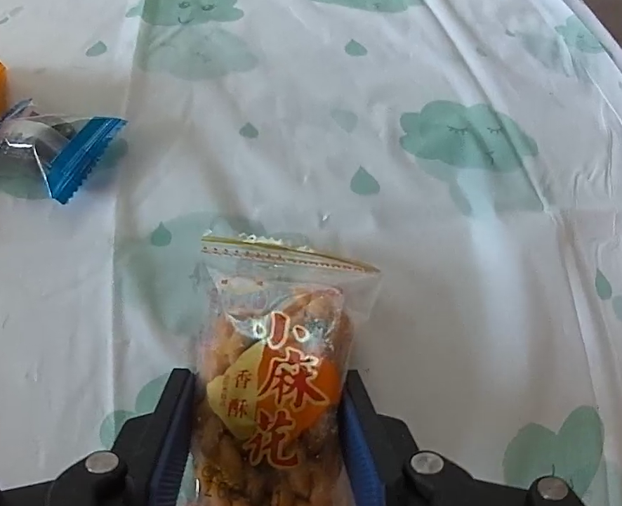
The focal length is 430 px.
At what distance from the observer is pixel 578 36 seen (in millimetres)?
252

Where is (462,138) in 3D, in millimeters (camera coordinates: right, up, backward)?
(69, 51, -180)

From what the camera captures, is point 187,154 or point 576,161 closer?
point 187,154

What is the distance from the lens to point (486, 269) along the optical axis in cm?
15.2

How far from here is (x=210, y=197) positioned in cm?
15.2

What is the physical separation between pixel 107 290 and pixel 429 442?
0.381 feet

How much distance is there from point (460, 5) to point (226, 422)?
0.908 ft

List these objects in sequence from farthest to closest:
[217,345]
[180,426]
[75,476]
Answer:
[217,345] > [180,426] > [75,476]

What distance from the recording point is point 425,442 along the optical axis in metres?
0.123

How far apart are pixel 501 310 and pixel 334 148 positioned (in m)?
0.089

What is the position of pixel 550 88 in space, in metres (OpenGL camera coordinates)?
(0.142, 0.096, -0.212)

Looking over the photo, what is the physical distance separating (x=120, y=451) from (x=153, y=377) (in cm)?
4.8

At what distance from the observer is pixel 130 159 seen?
0.156m

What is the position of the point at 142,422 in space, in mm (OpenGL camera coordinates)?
(-37, -38, -86)

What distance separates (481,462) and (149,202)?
14.6cm

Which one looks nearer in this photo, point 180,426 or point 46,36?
point 180,426

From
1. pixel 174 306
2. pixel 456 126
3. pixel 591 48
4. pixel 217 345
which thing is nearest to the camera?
pixel 217 345

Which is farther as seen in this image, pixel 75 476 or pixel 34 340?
pixel 34 340

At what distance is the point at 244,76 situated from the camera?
0.183 meters

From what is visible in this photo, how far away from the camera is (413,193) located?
0.163m

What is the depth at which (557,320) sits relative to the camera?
14.6cm

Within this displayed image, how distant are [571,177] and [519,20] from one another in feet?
0.466

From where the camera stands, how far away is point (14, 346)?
119 millimetres
